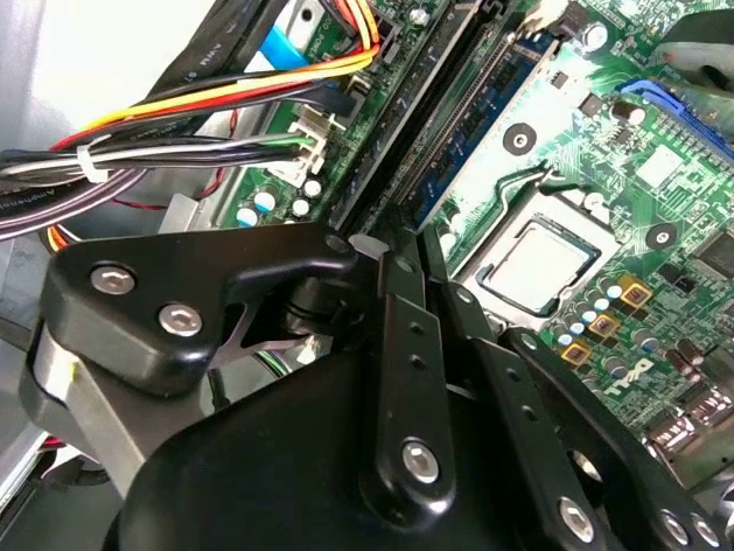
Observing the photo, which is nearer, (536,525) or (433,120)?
(536,525)

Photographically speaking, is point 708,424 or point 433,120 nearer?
point 433,120

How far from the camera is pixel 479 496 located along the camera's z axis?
73mm

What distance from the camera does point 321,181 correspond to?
0.551ft

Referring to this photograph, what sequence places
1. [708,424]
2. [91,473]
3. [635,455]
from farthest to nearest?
1. [708,424]
2. [91,473]
3. [635,455]

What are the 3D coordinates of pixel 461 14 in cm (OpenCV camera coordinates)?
(2.6, -7.1, 12.5)

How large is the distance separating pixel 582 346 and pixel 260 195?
0.502 ft

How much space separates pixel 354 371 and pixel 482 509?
0.032m

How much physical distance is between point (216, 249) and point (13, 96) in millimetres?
146

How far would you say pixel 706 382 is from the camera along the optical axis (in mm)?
221

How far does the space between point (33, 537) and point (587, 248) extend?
25.2 cm

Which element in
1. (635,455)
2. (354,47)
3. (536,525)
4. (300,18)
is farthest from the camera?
(300,18)

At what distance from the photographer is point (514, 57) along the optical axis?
0.148 meters

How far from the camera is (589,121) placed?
16.3cm

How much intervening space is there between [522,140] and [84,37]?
0.164 meters

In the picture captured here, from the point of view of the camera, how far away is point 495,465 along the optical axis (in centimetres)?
8.0

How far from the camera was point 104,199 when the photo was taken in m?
0.128

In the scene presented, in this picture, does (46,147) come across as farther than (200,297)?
Yes

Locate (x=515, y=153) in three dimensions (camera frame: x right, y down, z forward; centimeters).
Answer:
(5.4, -4.5, 16.9)

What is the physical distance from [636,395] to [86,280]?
0.246 m

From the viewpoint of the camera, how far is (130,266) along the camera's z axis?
0.079 m

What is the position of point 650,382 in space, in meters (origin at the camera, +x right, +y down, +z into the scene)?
(0.140, 0.053, 0.226)

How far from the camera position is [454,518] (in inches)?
2.67
